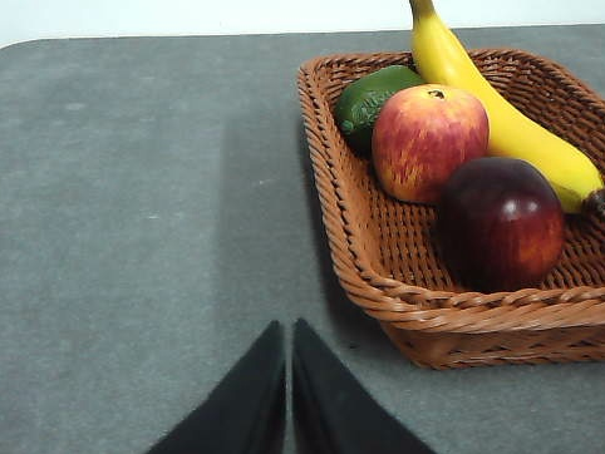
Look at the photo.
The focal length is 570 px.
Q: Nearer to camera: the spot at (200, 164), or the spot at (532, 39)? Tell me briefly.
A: The spot at (200, 164), I think.
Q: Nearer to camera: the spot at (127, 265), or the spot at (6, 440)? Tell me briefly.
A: The spot at (6, 440), I think.
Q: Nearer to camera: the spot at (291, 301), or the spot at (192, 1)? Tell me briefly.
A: The spot at (291, 301), I think.
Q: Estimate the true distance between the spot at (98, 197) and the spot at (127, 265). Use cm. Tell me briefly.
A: approx 8 cm
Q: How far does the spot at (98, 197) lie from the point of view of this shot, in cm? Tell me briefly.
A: Estimated at 38 cm.
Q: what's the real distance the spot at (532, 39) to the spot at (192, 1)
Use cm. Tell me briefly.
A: I get 40 cm.
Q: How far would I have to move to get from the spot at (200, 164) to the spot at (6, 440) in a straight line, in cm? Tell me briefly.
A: Approximately 23 cm.
